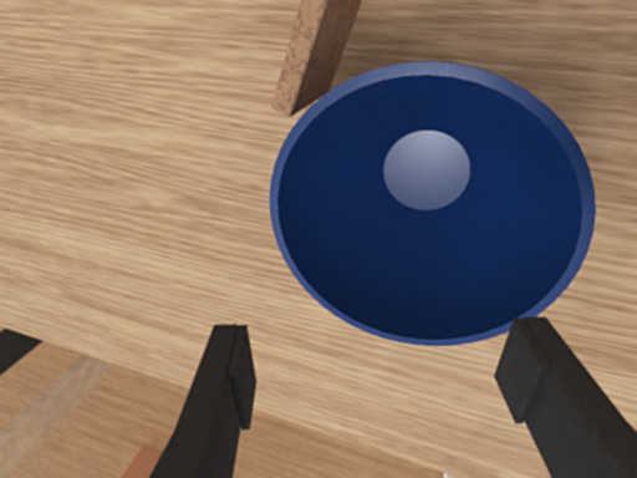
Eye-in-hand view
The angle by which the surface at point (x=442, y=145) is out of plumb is 90 degrees.
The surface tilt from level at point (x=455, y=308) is 74 degrees.
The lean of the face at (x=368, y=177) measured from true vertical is 46 degrees.
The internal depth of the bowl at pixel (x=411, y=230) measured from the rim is 7.6 centimetres.
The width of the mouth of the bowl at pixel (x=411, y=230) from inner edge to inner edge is 13.5 centimetres.
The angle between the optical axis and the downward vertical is 35 degrees.
